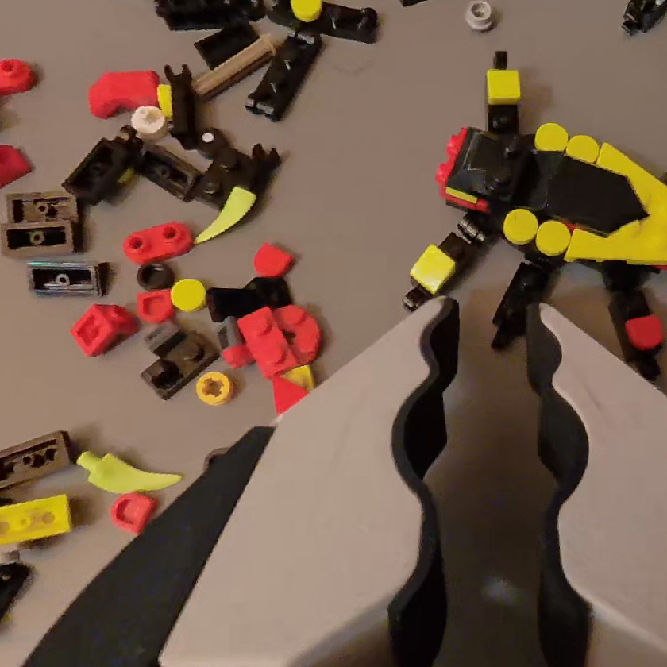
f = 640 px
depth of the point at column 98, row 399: 16.9 centimeters
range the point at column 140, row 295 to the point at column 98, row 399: 2.6 centimeters
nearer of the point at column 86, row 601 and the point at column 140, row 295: The point at column 86, row 601
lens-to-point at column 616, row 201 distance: 13.9 centimeters
